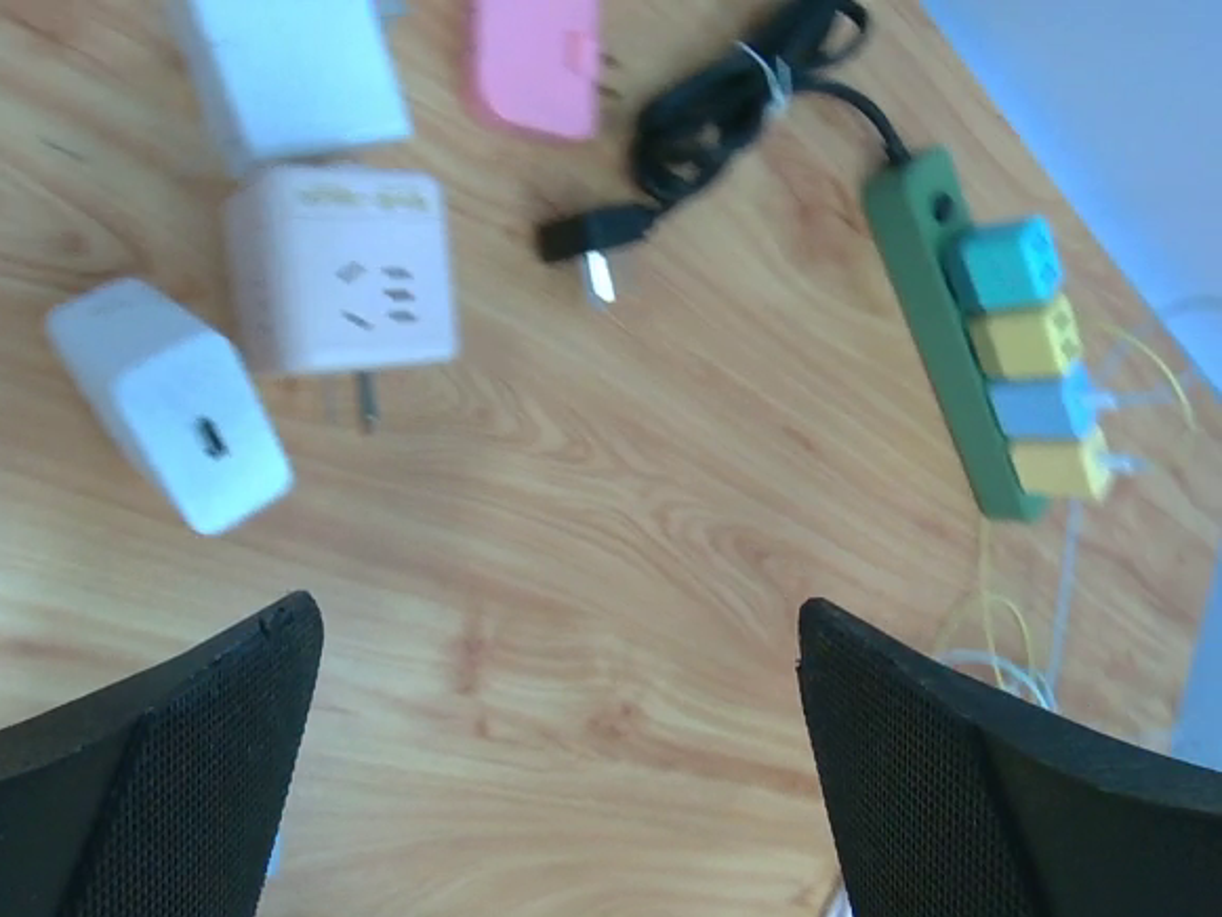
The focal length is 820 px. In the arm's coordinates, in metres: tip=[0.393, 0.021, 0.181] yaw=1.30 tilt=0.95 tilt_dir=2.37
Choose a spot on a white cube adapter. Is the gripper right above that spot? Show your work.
White cube adapter: at (163, 379)
Where the gripper would land: (295, 539)
Error right in the picture ≈ -0.051 m
Error up in the picture ≈ 0.049 m
Picture right, in the arm's axes = (cos(yaw), sin(yaw)) = (cos(1.30), sin(1.30)) = (0.267, 0.964)
Picture up, in the arm's axes = (-sin(yaw), cos(yaw)) = (-0.964, 0.267)
Move = error right * picture right + error up * picture up = -0.051 * (0.267, 0.964) + 0.049 * (-0.964, 0.267) = (-0.061, -0.036) m
Goal = tip + move = (0.393, 0.021) + (-0.061, -0.036) = (0.332, -0.015) m
Distance to move = sqrt((-0.061)^2 + (-0.036)^2) = 0.071 m
Lined up (within 0.02 m)? 0.071 >= 0.02, so no
